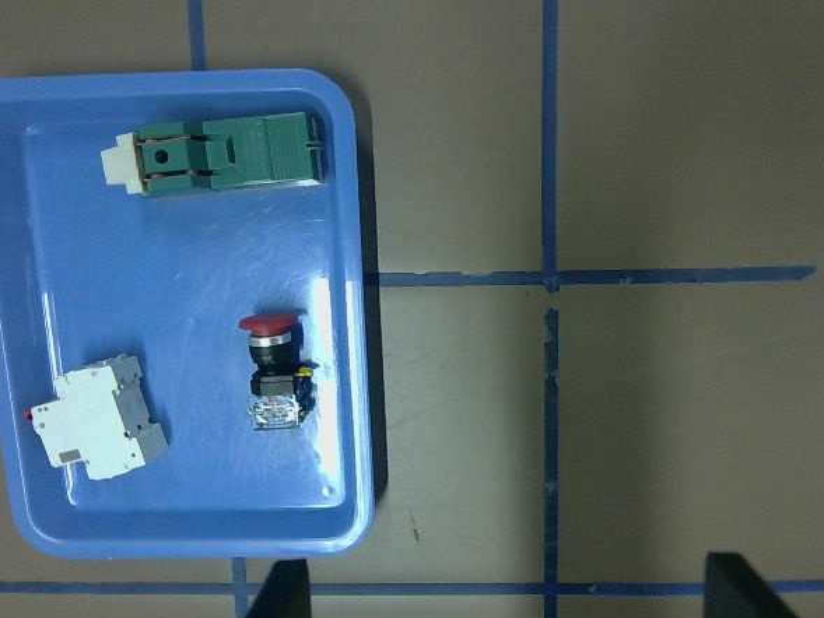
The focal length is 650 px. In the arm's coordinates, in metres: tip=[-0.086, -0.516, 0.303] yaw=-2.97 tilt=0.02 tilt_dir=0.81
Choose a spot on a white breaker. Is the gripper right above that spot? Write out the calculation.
White breaker: at (98, 425)
Going straight down, the gripper lands at: (480, 362)
Error right in the image ≈ -0.266 m
Error up in the image ≈ -0.035 m
Image right, in the arm's axes = (cos(yaw), sin(yaw)) = (cos(-2.97), sin(-2.97)) = (-0.985, -0.171)
Image up, in the arm's axes = (-sin(yaw), cos(yaw)) = (0.171, -0.985)
Move = error right × image right + error up × image up = -0.266 × (-0.985, -0.171) + (-0.035) × (0.171, -0.985) = (0.256, 0.080) m
New position = tip + move = (-0.086, -0.516) + (0.256, 0.080) = (0.170, -0.436) m
Length of the move = √(0.256² + 0.080²) = 0.268 m
Lined up (within 0.02 m)? 0.268 ≥ 0.02, so no
